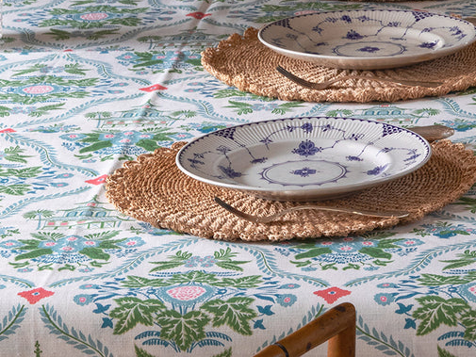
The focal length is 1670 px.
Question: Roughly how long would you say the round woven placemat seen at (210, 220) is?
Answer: 0.36 metres

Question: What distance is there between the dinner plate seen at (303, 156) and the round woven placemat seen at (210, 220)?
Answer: 0.19 metres

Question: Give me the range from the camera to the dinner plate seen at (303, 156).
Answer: 1.76 metres

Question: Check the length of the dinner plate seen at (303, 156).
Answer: 0.26 metres

